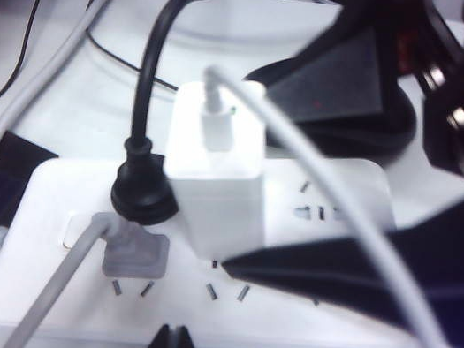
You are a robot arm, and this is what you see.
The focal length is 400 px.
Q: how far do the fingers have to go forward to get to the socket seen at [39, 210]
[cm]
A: 10 centimetres.
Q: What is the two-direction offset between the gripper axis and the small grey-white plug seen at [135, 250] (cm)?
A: Left 2 centimetres; down 3 centimetres.
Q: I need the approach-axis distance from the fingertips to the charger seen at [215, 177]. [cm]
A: 4 centimetres.
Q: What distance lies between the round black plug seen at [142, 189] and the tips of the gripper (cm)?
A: 9 centimetres.
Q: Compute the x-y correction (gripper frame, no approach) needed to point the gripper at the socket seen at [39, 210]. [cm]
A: Left 8 centimetres; down 4 centimetres.
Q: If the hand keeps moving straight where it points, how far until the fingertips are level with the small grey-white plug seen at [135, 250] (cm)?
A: 6 centimetres.
